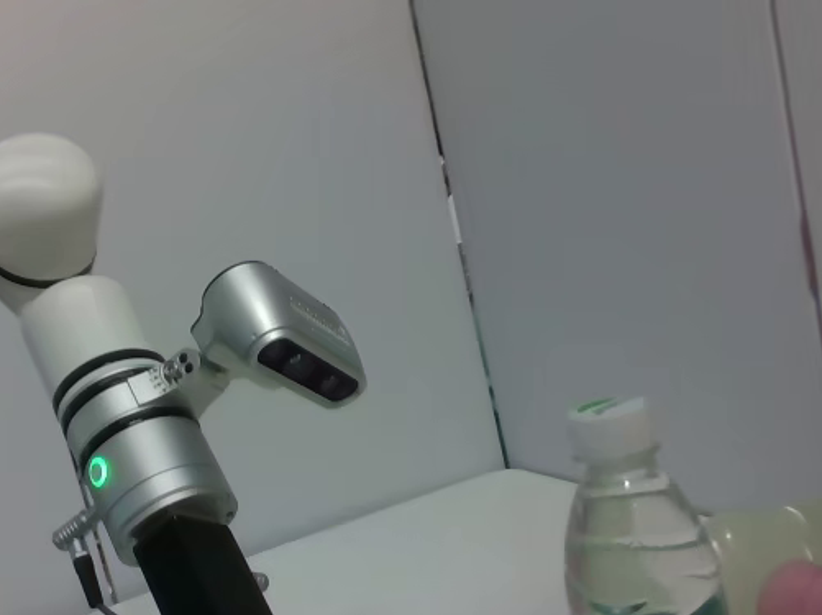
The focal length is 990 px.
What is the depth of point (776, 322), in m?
0.634
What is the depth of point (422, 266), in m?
0.955
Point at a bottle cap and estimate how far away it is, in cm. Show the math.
Pixel: (609, 430)
Opposite edges: (569, 439), (649, 419)
Span in pixels = √((649 − 569)² + (439 − 419)²) = 82 px
Real span ≈ 3.0 cm
Distance = focal length × real span / span in pixels = 990 × 3.0 / 82 = 36.2 cm
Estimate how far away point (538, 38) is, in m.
0.771
